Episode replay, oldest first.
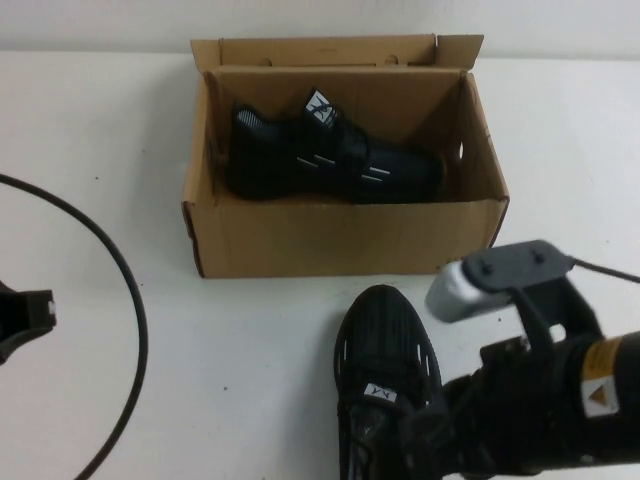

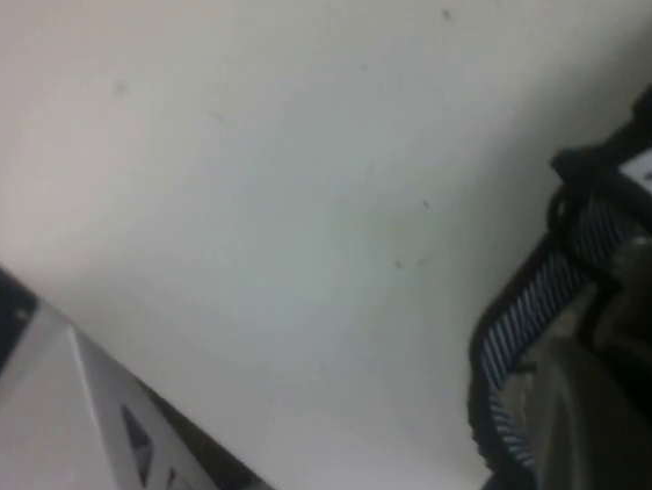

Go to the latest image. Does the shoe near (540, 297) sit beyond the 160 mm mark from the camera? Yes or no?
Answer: yes
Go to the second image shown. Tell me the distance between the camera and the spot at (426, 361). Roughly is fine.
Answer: roughly 306 mm
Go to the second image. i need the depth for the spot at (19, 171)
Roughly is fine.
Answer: roughly 426 mm
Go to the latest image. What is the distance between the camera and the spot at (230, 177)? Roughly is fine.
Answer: roughly 364 mm
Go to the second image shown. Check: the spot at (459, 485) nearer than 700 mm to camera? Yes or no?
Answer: yes
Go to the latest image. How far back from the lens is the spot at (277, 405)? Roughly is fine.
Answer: roughly 332 mm
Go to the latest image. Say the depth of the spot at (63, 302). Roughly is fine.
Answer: roughly 398 mm
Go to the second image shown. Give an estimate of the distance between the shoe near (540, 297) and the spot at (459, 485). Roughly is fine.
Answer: roughly 91 mm
